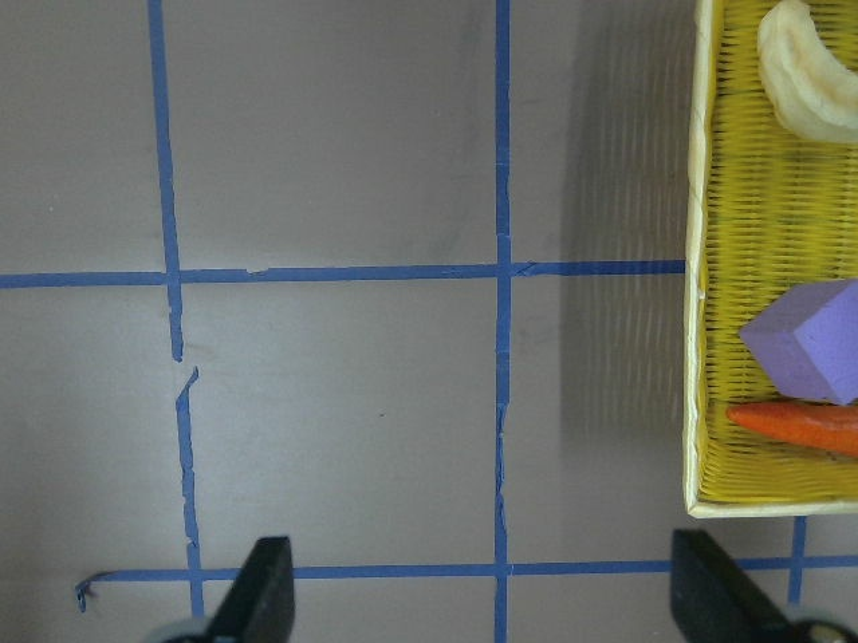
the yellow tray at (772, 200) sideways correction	right: 23.0cm
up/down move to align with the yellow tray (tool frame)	up: 11.6cm
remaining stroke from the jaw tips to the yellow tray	30.0cm
